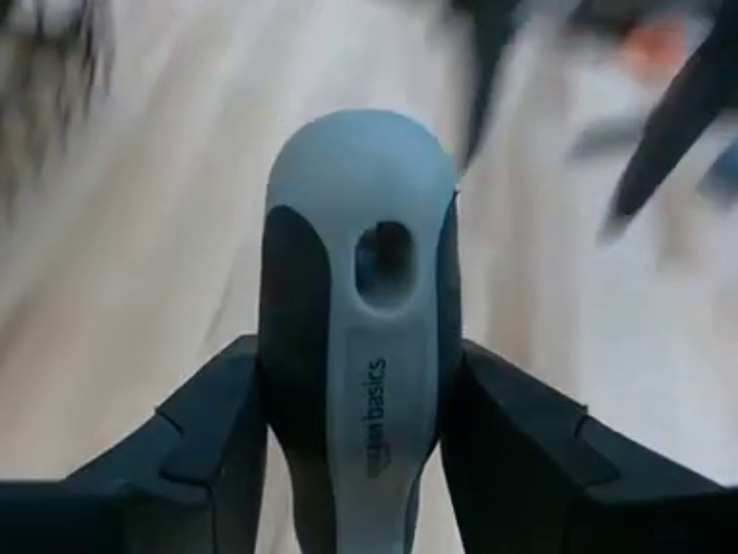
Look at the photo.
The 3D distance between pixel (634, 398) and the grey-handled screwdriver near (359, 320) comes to 25.0 centimeters.
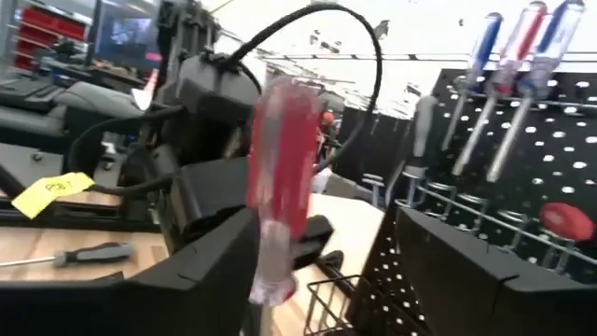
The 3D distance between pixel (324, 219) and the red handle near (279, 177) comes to 14.6 centimeters.
